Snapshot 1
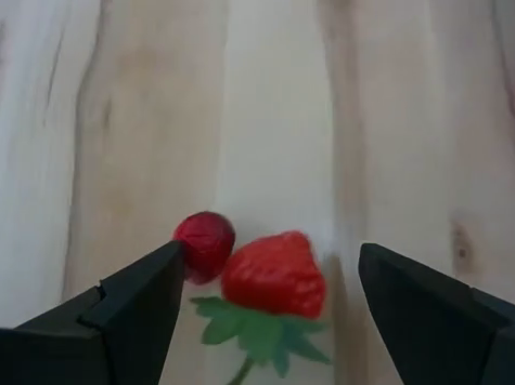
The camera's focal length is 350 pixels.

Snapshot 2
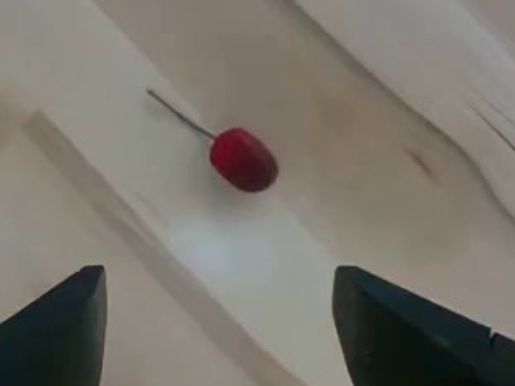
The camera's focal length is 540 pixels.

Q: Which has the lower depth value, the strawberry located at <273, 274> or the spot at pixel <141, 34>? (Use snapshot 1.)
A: strawberry located at <273, 274>
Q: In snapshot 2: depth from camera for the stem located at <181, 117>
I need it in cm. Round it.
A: 20
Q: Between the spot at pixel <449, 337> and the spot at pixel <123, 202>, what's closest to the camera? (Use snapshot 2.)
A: spot at pixel <449, 337>
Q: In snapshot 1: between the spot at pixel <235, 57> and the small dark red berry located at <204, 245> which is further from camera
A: spot at pixel <235, 57>
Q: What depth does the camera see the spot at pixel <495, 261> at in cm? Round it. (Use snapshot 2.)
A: 20
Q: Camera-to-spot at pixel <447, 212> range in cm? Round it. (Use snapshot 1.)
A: 13
